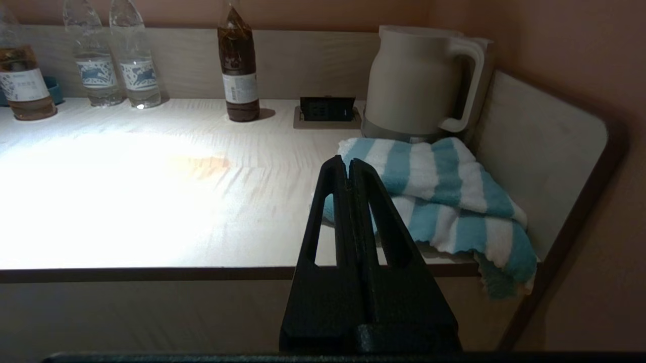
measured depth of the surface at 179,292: 354 mm
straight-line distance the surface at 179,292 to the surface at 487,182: 390 mm
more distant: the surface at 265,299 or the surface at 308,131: The surface at 308,131
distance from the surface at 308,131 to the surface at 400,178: 293 mm
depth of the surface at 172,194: 448 mm
